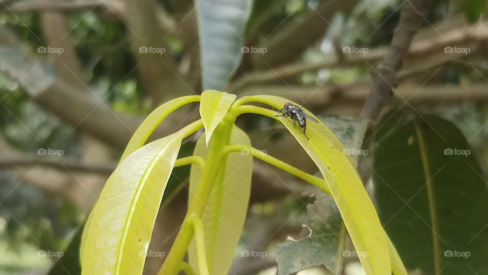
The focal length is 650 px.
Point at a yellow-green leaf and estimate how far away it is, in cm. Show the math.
Pixel: (155, 122)
Edge pixels: (120, 158), (195, 95)
Size in pixels = √((195 - 120)² + (158 - 95)²) = 98 px
True size ≈ 2.3 cm
Distance from the camera = focal length × true size / size in pixels = 650 × 2.3 / 98 = 15.3 cm
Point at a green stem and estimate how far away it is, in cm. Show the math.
Pixel: (278, 164)
Edge pixels: (228, 145), (330, 191)
Size in pixels = √((330 - 228)² + (191 - 145)²) = 112 px
True size ≈ 2.5 cm
Distance from the camera = focal length × true size / size in pixels = 650 × 2.5 / 112 = 14.5 cm
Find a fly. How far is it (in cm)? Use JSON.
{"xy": [296, 115], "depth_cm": 15.7}
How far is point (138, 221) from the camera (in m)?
0.127
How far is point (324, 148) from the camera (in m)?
0.142
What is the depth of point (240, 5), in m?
0.174
